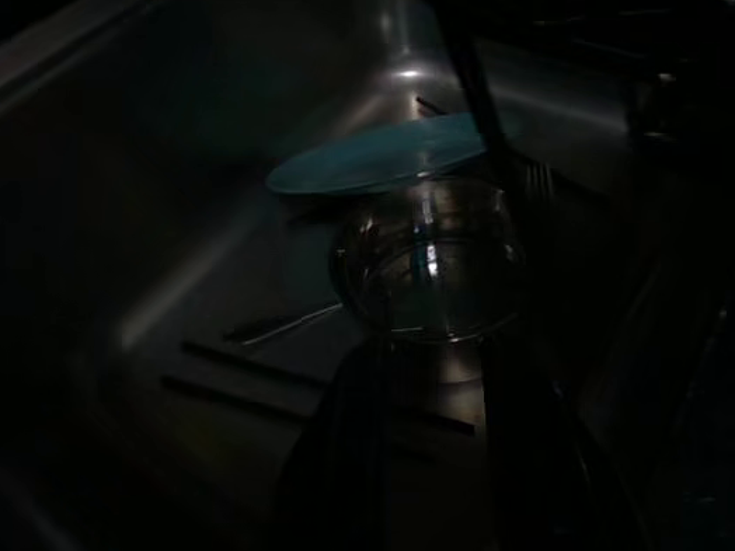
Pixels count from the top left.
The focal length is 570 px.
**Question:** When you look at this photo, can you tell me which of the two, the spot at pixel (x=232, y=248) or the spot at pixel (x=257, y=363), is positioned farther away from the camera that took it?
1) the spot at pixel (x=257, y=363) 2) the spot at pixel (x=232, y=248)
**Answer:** 2)

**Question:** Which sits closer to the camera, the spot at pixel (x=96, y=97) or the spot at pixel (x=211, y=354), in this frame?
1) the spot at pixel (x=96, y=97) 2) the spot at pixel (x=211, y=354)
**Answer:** 1)

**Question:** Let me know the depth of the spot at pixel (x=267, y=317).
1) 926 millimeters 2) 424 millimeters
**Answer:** 2)

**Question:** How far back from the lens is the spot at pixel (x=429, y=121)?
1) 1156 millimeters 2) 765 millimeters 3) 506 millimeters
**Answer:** 3)

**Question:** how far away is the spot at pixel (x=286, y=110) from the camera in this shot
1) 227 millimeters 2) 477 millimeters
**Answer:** 2)

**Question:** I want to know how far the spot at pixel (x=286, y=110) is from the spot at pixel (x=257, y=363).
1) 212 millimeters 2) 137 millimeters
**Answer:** 1)

